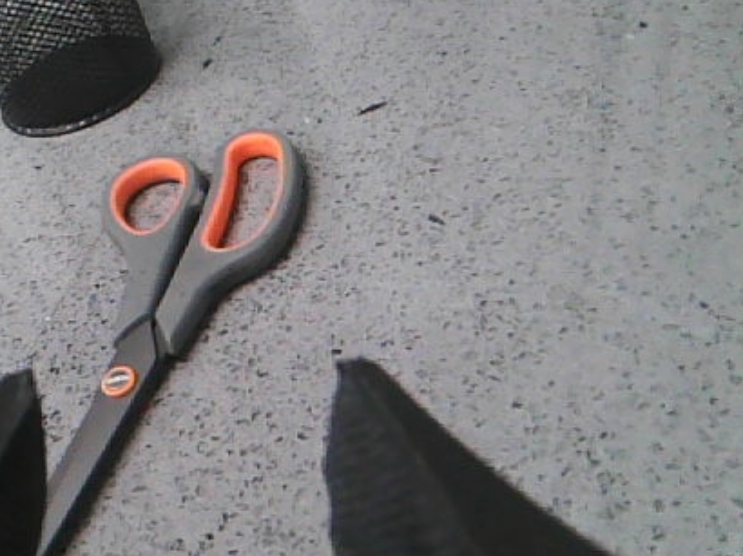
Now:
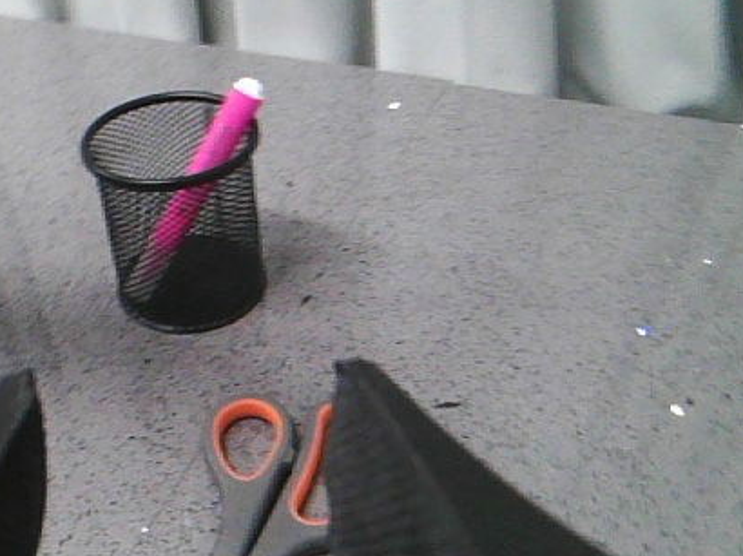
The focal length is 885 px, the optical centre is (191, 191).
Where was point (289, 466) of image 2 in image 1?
[197, 207]
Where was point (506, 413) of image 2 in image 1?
[438, 97]
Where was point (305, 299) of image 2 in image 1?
[205, 64]
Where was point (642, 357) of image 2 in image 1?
[582, 2]
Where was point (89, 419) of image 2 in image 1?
out of view
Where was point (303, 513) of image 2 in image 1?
[220, 246]
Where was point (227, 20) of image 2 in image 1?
out of view
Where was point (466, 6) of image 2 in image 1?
out of view
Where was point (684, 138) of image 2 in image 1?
out of view
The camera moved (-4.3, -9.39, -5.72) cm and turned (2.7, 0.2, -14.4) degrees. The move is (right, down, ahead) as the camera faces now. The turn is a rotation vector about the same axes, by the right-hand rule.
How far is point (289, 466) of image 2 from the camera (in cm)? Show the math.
In image 1: (197, 207)
Lens distortion: small
Without the rotation = (197, 207) rotated by (-2.7, -0.2, 14.4) degrees = (185, 249)
Disparity in y = 249 − 466 = -217 px
Pixels from centre = 249 − 191 = 58 px
Depth = (focal length × move down − pixels from centre × move ahead) ÷ disparity = (885 × (-9.39) − 58 × (-5.72)) ÷ (-217) = (-8310.15 − (-331.76)) ÷ (-217) = -7978.39 ÷ (-217) = 36.8 cm
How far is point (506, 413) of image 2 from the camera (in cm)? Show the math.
In image 1: (438, 97)
Lens distortion: small
Without the rotation = (438, 97) rotated by (-2.7, -0.2, 14.4) degrees = (445, 202)
Disparity in y = 202 − 413 = -211 px
Pixels from centre = 202 − 191 = 11 px
Depth = (focal length × move down − pixels from centre × move ahead) ÷ disparity = (885 × (-9.39) − 11 × (-5.72)) ÷ (-211) = (-8310.15 − (-62.92)) ÷ (-211) = -8247.23 ÷ (-211) = 39.1 cm
